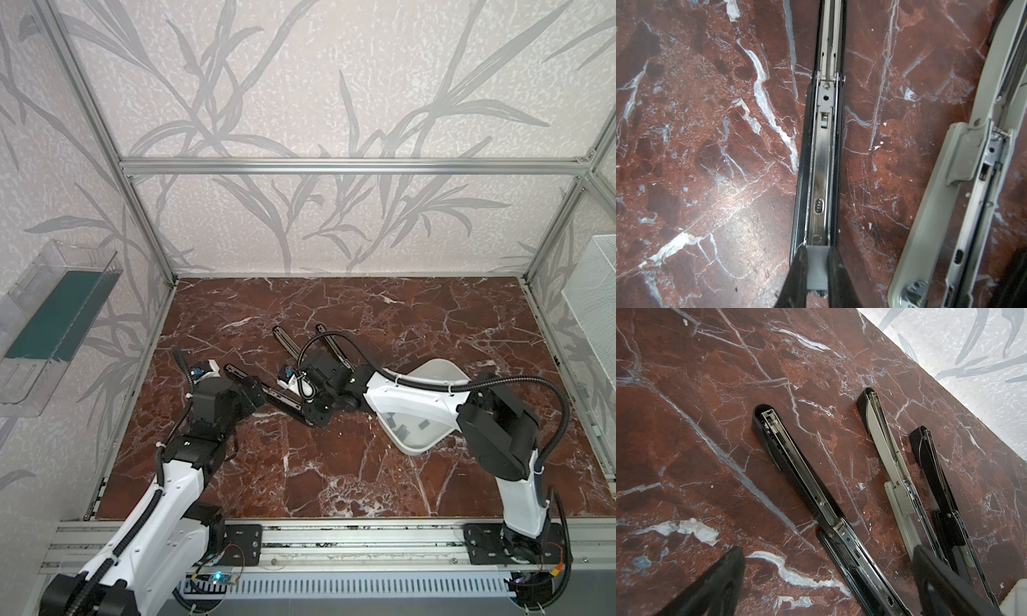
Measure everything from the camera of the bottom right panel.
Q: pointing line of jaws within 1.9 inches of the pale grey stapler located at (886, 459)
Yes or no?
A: no
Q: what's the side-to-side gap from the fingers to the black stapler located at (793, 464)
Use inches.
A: left: 1.3 inches
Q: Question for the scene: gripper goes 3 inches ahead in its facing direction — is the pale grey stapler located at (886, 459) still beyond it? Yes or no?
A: yes
